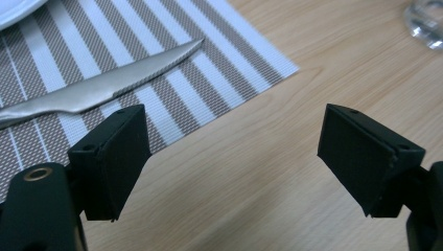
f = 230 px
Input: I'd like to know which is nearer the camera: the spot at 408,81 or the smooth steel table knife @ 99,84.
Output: the smooth steel table knife @ 99,84
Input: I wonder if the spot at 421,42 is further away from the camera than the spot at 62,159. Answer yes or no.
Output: yes
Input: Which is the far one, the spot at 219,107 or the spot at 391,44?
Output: the spot at 391,44
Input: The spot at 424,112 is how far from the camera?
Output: 16.2 centimeters
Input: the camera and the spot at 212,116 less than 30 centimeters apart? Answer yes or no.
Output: yes
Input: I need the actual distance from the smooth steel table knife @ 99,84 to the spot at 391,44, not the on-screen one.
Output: 23.2 centimeters
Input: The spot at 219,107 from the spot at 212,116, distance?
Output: 0.9 centimeters
